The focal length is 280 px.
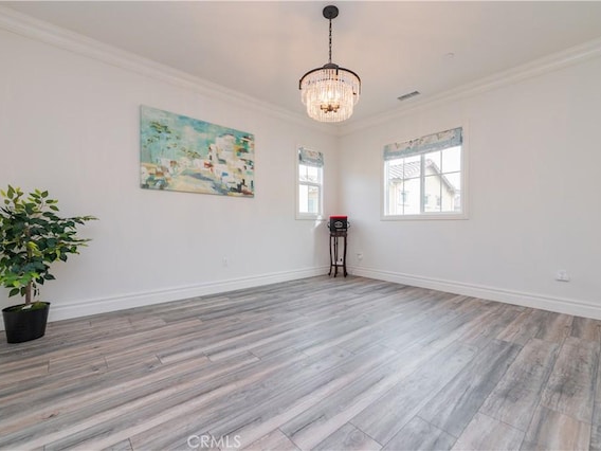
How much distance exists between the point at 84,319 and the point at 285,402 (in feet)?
8.07

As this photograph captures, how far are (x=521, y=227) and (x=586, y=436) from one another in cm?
258

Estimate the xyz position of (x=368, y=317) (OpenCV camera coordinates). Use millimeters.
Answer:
(703, 935, 2811)

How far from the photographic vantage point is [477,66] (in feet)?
10.4

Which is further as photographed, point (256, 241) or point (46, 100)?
point (256, 241)

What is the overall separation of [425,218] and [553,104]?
75.4 inches

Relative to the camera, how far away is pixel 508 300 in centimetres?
326

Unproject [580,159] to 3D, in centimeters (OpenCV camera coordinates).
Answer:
(294, -69, 279)

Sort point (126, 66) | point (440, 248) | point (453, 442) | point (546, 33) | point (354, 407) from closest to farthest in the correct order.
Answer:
point (453, 442), point (354, 407), point (546, 33), point (126, 66), point (440, 248)

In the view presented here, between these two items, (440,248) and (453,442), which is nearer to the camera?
(453,442)

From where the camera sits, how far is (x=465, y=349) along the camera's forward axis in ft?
6.73

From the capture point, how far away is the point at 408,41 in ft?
9.11

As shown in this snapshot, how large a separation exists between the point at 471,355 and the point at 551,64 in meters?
3.27

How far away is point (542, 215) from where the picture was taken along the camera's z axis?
3.04 metres

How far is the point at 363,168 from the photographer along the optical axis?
4.98m

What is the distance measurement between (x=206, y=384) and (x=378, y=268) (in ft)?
11.9

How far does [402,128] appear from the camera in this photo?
14.4 ft

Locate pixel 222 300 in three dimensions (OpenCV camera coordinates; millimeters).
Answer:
(-951, 922, 3483)

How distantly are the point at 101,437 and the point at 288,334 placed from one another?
1.37 meters

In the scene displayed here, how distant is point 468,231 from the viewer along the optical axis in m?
3.64

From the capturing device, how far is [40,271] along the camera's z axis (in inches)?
93.8

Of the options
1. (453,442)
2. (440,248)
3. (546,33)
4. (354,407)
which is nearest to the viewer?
(453,442)

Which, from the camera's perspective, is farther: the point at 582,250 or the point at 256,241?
the point at 256,241
